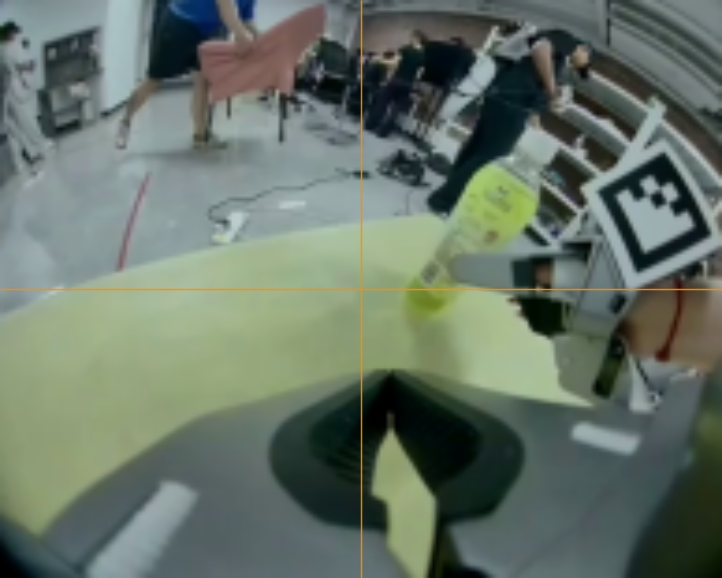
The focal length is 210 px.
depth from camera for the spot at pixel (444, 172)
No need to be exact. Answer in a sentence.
Looking through the camera, the spot at pixel (444, 172) is about 2.1 metres away.

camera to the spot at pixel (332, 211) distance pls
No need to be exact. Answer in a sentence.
Seen from the camera, the spot at pixel (332, 211) lies at a depth of 1.0 metres.

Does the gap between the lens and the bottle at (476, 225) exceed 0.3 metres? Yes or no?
no

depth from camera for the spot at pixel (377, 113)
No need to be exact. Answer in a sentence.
In camera coordinates, the spot at pixel (377, 113) has a depth of 2.3 metres.

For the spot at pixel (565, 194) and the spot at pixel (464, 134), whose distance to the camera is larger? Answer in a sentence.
As for the spot at pixel (565, 194) and the spot at pixel (464, 134), the farther away is the spot at pixel (464, 134).

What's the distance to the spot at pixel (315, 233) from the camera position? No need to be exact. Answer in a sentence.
In camera coordinates, the spot at pixel (315, 233) has a depth of 0.3 metres.

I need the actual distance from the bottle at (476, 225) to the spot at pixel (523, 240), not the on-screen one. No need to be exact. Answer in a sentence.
In the real scene, the bottle at (476, 225) and the spot at pixel (523, 240) are separated by 2.2 metres, point to point.

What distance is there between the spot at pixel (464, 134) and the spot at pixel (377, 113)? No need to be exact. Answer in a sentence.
The estimated distance from the spot at pixel (377, 113) to the spot at pixel (464, 134) is 1.3 metres.

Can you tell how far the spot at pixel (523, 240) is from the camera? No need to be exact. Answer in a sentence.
The distance between the camera and the spot at pixel (523, 240) comes out to 1.7 metres.

